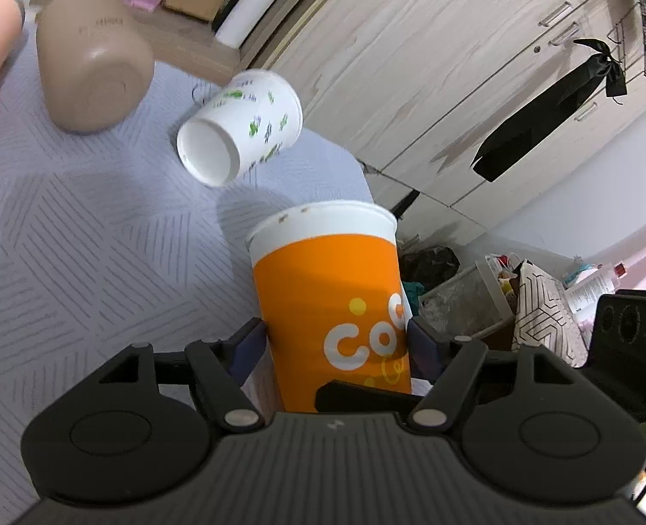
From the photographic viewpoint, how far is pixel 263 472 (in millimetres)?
46

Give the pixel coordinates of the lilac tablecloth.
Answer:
(93, 243)

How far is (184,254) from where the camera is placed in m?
0.175

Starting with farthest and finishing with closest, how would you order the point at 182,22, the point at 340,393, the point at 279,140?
the point at 182,22 > the point at 279,140 > the point at 340,393

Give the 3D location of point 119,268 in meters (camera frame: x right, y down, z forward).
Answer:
(-0.106, 0.004, 0.143)

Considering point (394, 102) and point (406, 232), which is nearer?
point (394, 102)

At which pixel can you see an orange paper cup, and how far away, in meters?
[330, 312], 0.133 meters

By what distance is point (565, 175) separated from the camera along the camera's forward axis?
3.200 ft

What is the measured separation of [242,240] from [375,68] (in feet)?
1.578

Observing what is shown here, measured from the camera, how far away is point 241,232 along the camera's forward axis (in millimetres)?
212

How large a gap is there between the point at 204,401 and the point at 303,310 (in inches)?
2.81

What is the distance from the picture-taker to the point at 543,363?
3.06 inches

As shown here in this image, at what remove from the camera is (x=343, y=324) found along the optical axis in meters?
0.131

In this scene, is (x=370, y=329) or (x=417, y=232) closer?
(x=370, y=329)

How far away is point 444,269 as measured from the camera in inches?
48.22

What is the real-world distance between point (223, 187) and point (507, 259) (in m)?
1.026

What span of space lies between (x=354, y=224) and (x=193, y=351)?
0.086 meters

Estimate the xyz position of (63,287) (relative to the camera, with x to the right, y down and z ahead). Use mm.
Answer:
(-125, 13, 116)

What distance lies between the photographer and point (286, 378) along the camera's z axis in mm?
139
